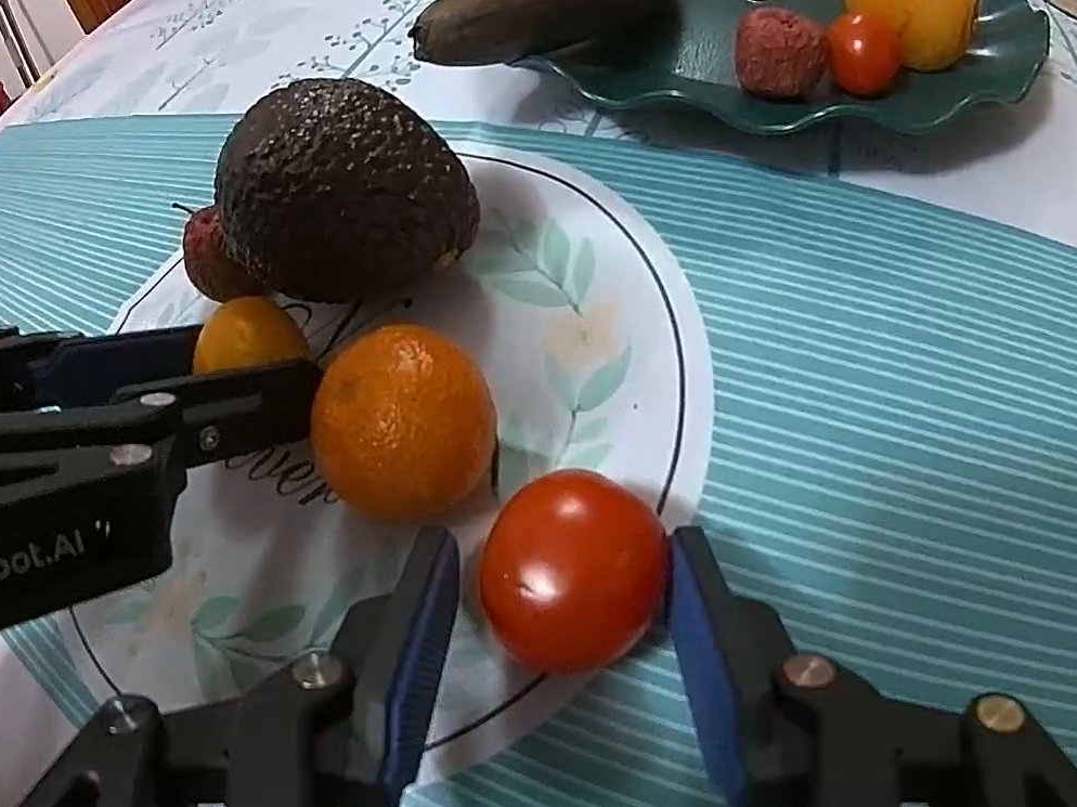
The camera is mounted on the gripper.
Prompt: If the photo were rotated 180 degrees, would the red tomato at (574,570) be to the left or right of the red bumpy fruit at (209,256)?
Response: left

Prompt: If this image were split down the middle into two tiles, which tile would hold the small yellow-orange fruit at (248,329), left or right?
Response: left

Prompt: Turning the picture 90 degrees clockwise into portrait, which half would hold the dark avocado at (340,190), the top or bottom?
Response: top

